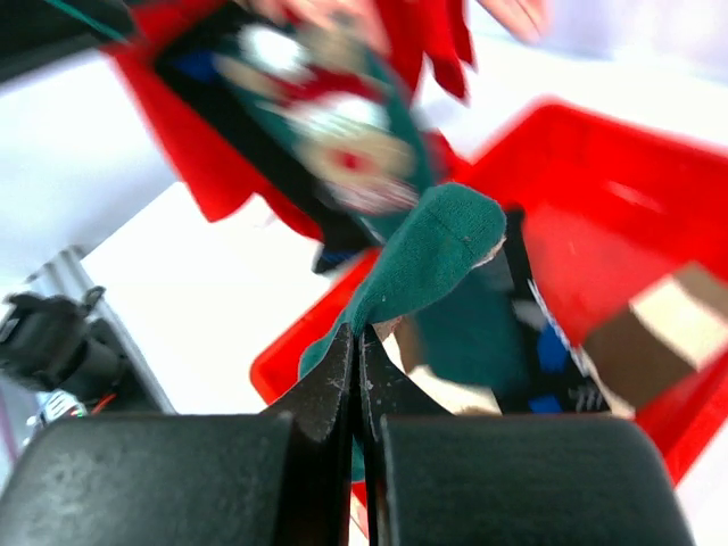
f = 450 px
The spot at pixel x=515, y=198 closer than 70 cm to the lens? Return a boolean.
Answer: True
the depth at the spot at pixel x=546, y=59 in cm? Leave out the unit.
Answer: 64.8
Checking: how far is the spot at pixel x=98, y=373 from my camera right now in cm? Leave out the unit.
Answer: 49.4
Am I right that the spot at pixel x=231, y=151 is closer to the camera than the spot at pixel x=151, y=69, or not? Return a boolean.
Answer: False
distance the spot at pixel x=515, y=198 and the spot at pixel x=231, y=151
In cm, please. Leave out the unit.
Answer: 31.6
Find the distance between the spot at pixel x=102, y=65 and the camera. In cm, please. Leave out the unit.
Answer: 63.5
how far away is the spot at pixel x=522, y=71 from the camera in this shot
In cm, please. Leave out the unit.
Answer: 64.8
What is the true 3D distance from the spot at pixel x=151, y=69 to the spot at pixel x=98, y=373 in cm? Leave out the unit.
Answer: 33.6
